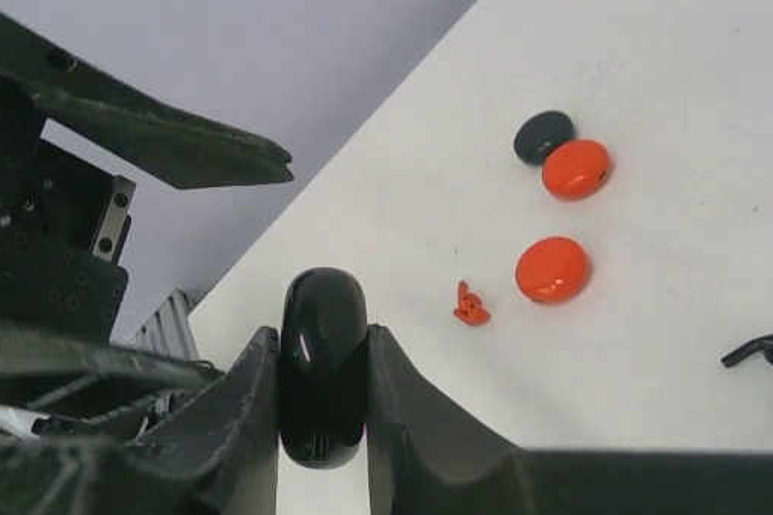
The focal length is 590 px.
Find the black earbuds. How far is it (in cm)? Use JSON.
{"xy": [761, 345], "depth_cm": 28.9}
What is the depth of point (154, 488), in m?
0.043
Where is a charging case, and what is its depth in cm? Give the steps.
Pixel: (325, 410)
Opposite edges: (323, 268), (323, 468)
Span in the image = 468 − 268 = 200 px
Actual span ≈ 4.6 cm
Depth = focal length × actual span / span in the image = 590 × 4.6 / 200 = 13.6 cm
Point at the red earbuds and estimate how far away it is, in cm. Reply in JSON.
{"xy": [468, 302], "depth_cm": 43.6}
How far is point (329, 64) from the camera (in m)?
0.771
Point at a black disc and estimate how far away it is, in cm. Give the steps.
Pixel: (541, 133)
Opposite edges: (518, 155), (566, 116)
Span in the image = √((566 − 518)² + (155 − 116)²) = 62 px
Actual span ≈ 4.7 cm
Depth = focal length × actual span / span in the image = 590 × 4.7 / 62 = 44.7 cm
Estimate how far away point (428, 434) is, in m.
0.082
